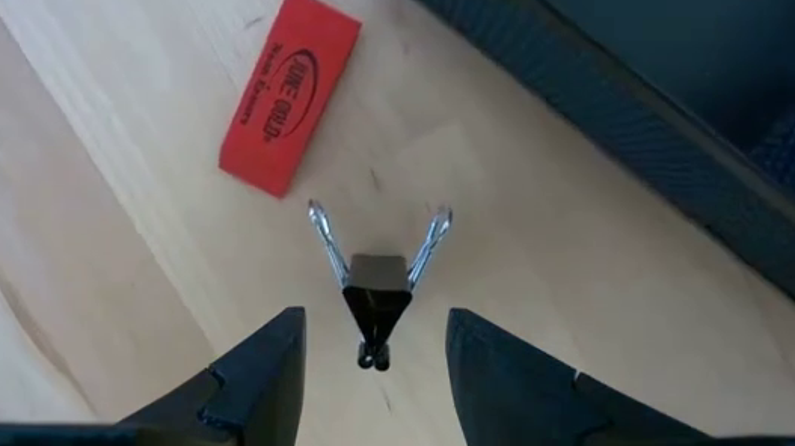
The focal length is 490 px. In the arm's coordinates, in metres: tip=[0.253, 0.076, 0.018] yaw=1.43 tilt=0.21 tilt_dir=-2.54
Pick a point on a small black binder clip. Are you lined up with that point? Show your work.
Small black binder clip: at (373, 294)
Going straight down, the gripper lands at: (378, 329)
Gap right in the picture ~ -0.001 m
Gap up in the picture ~ 0.008 m
Picture right, in the arm's axes = (cos(yaw), sin(yaw)) = (cos(1.43), sin(1.43)) = (0.140, 0.990)
Picture up, in the arm's axes = (-sin(yaw), cos(yaw)) = (-0.990, 0.140)
Move = gap right * picture right + gap up * picture up = -0.001 * (0.140, 0.990) + 0.008 * (-0.990, 0.140) = (-0.008, 0.000) m
Target = tip + move = (0.253, 0.076) + (-0.008, 0.000) = (0.245, 0.076) m
Distance to move = sqrt((-0.008)**2 + 0.000**2) = 0.008 m
Lined up (within 0.02 m)? 0.008 < 0.02, so yes
